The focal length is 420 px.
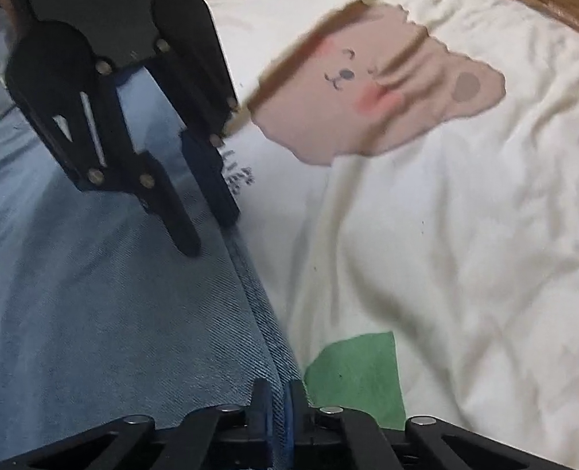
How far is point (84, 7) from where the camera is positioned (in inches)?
6.13

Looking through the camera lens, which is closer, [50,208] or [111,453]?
[111,453]

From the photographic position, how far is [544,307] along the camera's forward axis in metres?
0.18

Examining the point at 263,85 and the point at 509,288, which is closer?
the point at 509,288

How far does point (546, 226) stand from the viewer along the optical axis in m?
0.20

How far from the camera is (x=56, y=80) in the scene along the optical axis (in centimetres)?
16.0

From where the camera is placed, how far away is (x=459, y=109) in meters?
0.27

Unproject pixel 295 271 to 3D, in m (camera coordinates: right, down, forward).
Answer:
(0.003, 0.019, 0.221)

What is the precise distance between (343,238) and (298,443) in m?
0.15

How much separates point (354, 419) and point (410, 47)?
0.32 metres

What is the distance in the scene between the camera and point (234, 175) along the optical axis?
0.28 m

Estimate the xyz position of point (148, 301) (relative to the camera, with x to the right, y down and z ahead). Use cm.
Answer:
(-7.6, 3.5, 22.2)

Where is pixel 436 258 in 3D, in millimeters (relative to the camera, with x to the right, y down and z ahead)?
(75, 11, 208)

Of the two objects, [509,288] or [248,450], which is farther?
[509,288]

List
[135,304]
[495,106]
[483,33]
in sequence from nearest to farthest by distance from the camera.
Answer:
1. [135,304]
2. [495,106]
3. [483,33]

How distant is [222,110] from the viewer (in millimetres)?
206

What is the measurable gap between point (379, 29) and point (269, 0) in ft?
0.56

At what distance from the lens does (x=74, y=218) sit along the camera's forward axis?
287mm

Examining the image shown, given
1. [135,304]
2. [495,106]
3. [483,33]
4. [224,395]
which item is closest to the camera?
[224,395]

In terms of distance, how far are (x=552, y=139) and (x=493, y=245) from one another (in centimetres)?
9.9

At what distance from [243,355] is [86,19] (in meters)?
0.17

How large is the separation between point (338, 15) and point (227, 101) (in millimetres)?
244

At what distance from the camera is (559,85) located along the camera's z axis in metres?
0.27
